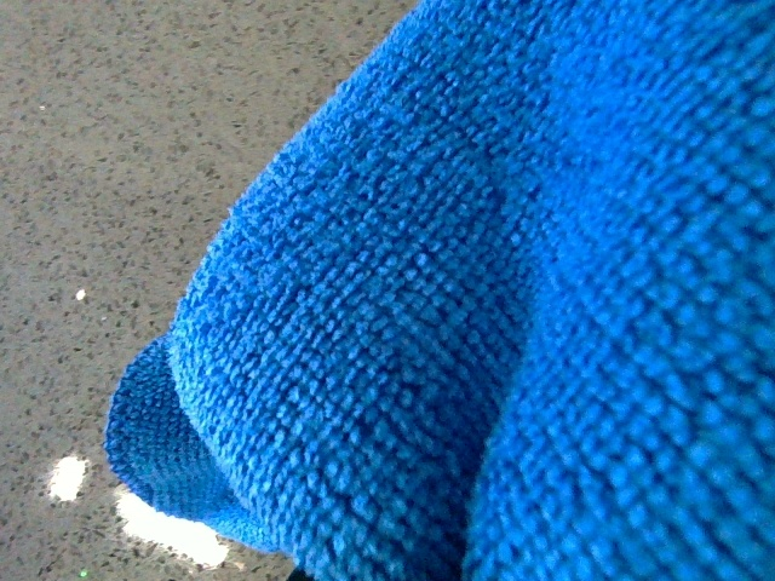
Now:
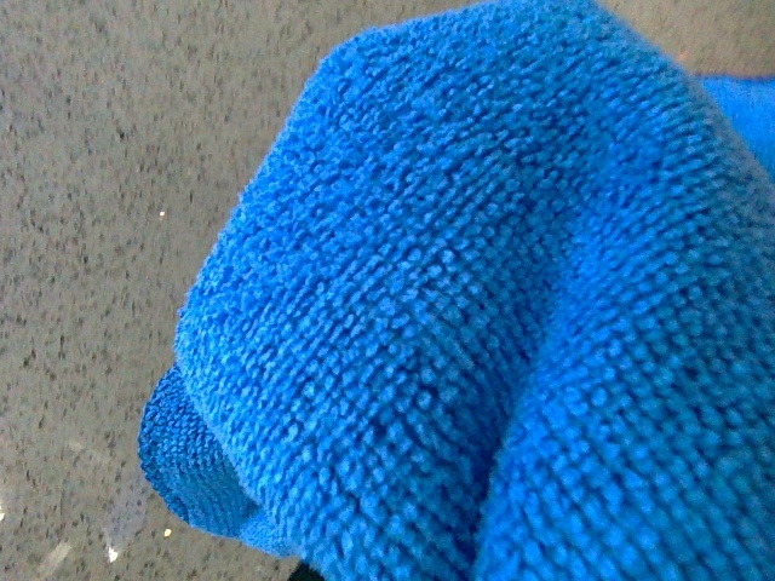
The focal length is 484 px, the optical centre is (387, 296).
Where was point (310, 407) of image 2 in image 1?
moved
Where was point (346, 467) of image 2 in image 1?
moved
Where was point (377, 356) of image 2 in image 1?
moved
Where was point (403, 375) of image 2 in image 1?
moved
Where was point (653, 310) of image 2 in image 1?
moved
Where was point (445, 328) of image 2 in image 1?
moved
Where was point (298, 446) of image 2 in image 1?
moved
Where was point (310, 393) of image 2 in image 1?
moved
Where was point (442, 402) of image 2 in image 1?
moved
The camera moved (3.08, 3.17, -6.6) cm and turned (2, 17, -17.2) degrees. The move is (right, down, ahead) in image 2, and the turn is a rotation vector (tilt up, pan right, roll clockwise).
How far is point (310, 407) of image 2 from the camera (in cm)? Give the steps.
In image 1: it moved, so can't triangulate
Depth ≈ 6.5 cm
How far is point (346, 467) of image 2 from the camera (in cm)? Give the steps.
In image 1: it moved, so can't triangulate
Depth ≈ 6.3 cm
